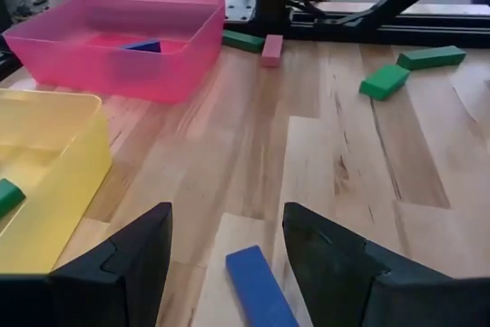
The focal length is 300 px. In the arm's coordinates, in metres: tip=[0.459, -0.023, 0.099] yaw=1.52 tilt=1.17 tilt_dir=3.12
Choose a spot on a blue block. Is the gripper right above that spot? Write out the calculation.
Blue block: at (266, 307)
Spot straight below the gripper: (231, 323)
Error right in the image ≈ 0.020 m
Error up in the image ≈ 0.003 m
Image right, in the arm's axes = (cos(yaw), sin(yaw)) = (cos(1.52), sin(1.52)) = (0.051, 0.999)
Image up, in the arm's axes = (-sin(yaw), cos(yaw)) = (-0.999, 0.051)
Move = error right * image right + error up * image up = 0.020 * (0.051, 0.999) + 0.003 * (-0.999, 0.051) = (-0.002, 0.020) m
Target = tip + move = (0.459, -0.023) + (-0.002, 0.020) = (0.457, -0.003) m
Distance to move = sqrt((-0.002)^2 + 0.020^2) = 0.02010 m
Lined up (within 0.02 m)? 0.02010 >= 0.02, so no
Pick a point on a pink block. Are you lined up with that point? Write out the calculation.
Pink block: at (273, 42)
Spot straight below the gripper: (231, 323)
Error right in the image ≈ 0.085 m
Error up in the image ≈ 0.370 m
Image right, in the arm's axes = (cos(yaw), sin(yaw)) = (cos(1.52), sin(1.52)) = (0.051, 0.999)
Image up, in the arm's axes = (-sin(yaw), cos(yaw)) = (-0.999, 0.051)
Move = error right * image right + error up * image up = 0.085 * (0.051, 0.999) + 0.370 * (-0.999, 0.051) = (-0.365, 0.104) m
Target = tip + move = (0.459, -0.023) + (-0.365, 0.104) = (0.094, 0.081) m
Distance to move = sqrt((-0.365)^2 + 0.104^2) = 0.380 m
Lined up (within 0.02 m)? 0.380 >= 0.02, so no
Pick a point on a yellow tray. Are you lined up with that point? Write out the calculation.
Yellow tray: at (37, 130)
Spot straight below the gripper: (231, 323)
Error right in the image ≈ -0.184 m
Error up in the image ≈ 0.173 m
Image right, in the arm's axes = (cos(yaw), sin(yaw)) = (cos(1.52), sin(1.52)) = (0.051, 0.999)
Image up, in the arm's axes = (-sin(yaw), cos(yaw)) = (-0.999, 0.051)
Move = error right * image right + error up * image up = -0.184 * (0.051, 0.999) + 0.173 * (-0.999, 0.051) = (-0.182, -0.175) m
Target = tip + move = (0.459, -0.023) + (-0.182, -0.175) = (0.277, -0.198) m
Distance to move = sqrt((-0.182)^2 + (-0.175)^2) = 0.252 m
Lined up (within 0.02 m)? 0.252 >= 0.02, so no
